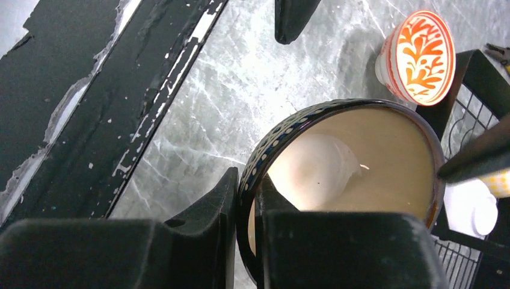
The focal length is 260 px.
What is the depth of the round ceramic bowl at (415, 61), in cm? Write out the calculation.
Real size ≈ 11.6 cm
Edge pixels: (401, 99), (439, 17)
Apparent size = √((439 - 401)² + (99 - 17)²) = 90 px
Depth = focal length × real size / apparent size = 260 × 11.6 / 90 = 33.5 cm
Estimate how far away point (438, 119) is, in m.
0.33
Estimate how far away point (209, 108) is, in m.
0.27
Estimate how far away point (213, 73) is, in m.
0.27
